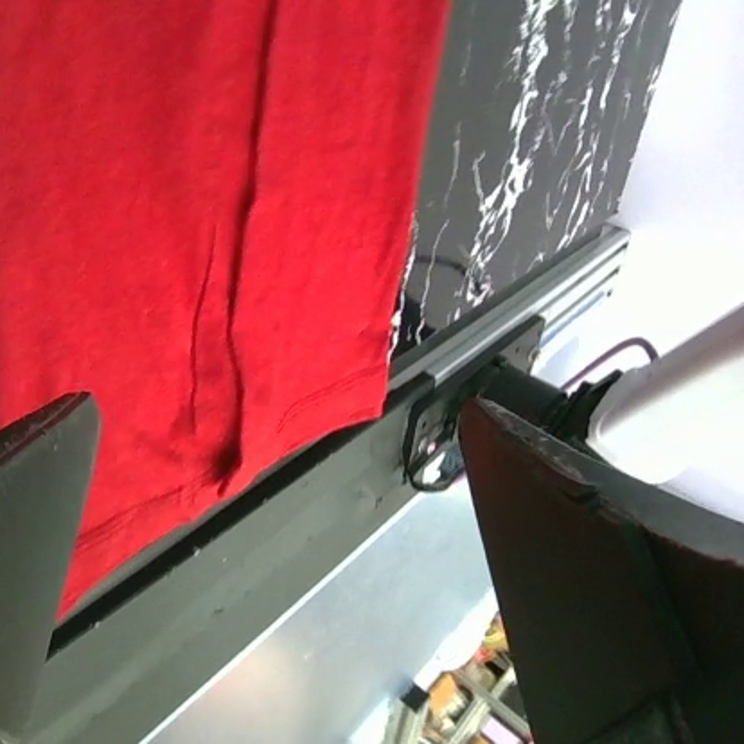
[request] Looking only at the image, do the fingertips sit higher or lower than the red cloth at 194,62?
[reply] lower
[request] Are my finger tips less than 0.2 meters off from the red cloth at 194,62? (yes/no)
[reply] yes
